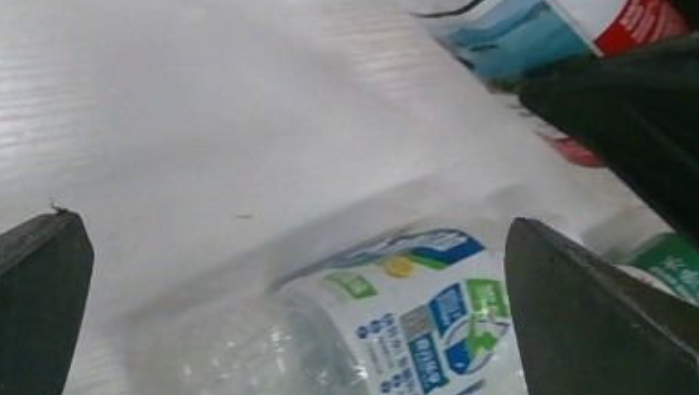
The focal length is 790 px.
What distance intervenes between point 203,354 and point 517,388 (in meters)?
0.131

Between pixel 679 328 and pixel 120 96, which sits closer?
pixel 679 328

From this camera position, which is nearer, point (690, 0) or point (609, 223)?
point (690, 0)

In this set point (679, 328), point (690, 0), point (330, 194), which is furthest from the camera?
point (330, 194)

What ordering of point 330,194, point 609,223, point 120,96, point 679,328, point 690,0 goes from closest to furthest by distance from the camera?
point 679,328
point 690,0
point 120,96
point 330,194
point 609,223

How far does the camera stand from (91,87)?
298mm

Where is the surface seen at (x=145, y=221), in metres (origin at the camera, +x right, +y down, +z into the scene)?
(-0.081, 0.009, 0.309)

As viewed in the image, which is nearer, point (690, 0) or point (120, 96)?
point (690, 0)

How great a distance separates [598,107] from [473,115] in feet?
0.479

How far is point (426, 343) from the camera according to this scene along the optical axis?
294mm

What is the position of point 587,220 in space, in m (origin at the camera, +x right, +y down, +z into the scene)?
(0.124, 0.011, 0.416)

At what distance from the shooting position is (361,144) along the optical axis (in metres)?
0.353

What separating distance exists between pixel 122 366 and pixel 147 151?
0.277 feet

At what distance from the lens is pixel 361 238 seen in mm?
354

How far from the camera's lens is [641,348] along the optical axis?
0.088m

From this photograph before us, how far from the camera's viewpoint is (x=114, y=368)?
30.5cm

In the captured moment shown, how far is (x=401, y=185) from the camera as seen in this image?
1.192ft

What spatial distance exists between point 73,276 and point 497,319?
0.202m

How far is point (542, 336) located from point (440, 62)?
261 millimetres

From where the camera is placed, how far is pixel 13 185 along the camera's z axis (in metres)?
0.286

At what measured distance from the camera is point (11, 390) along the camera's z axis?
0.115 metres

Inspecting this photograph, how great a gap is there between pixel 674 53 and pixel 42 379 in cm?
17.7

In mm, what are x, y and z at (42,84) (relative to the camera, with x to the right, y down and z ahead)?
(-116, -43, 290)
